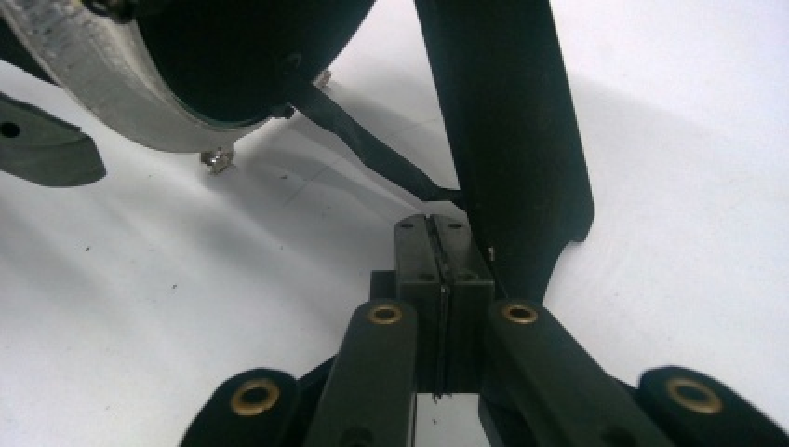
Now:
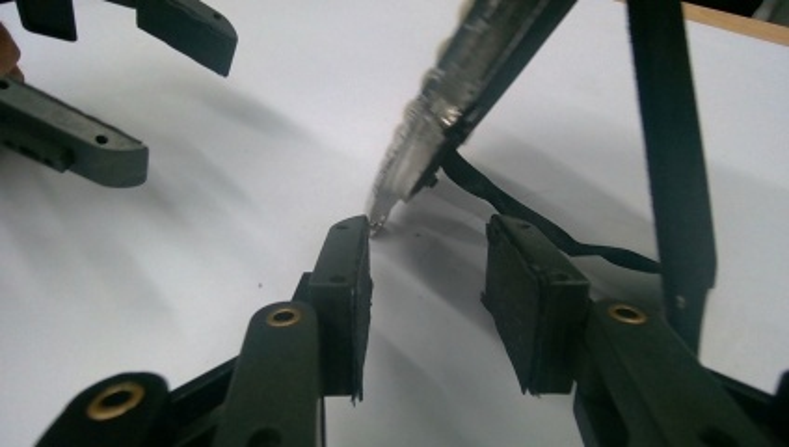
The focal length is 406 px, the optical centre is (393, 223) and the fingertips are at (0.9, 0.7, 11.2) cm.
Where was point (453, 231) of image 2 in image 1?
[320, 176]
